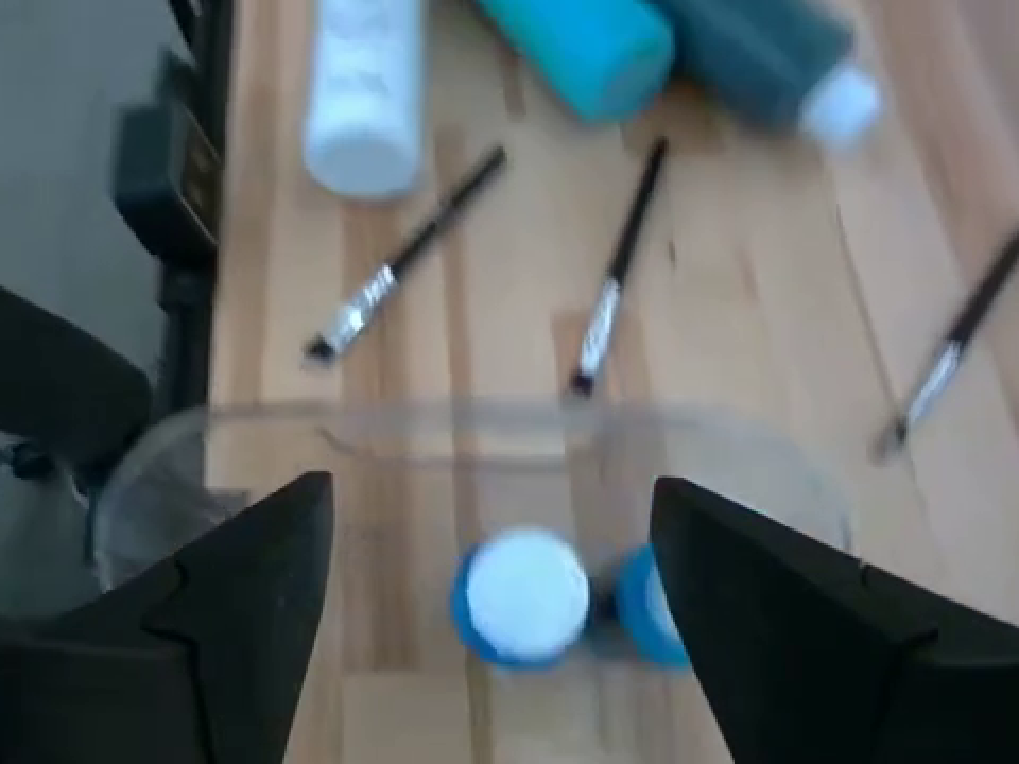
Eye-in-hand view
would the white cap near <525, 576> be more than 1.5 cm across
yes
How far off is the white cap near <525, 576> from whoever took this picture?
roughly 15.3 cm
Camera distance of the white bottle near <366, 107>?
roughly 27.0 cm
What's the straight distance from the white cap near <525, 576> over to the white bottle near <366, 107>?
roughly 19.8 cm
